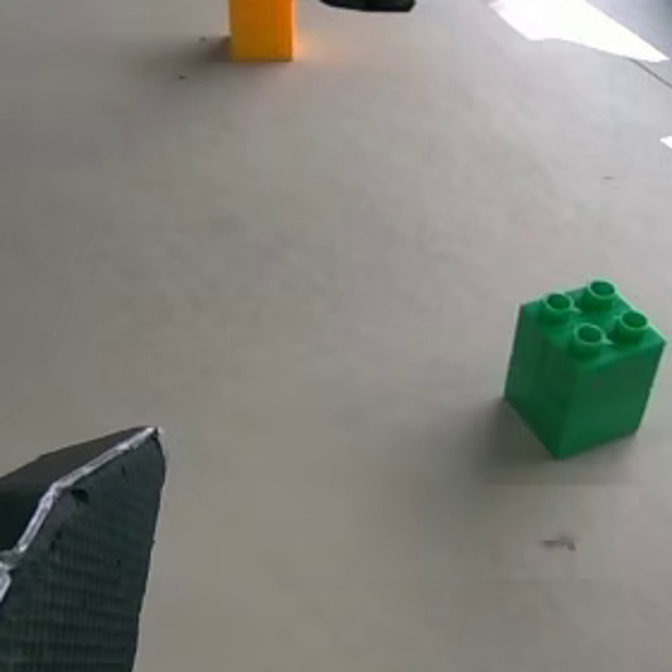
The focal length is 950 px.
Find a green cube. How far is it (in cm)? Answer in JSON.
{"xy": [587, 355], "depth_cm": 25.4}
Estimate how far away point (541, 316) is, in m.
0.265
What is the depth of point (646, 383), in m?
0.270
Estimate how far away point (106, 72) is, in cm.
42.3
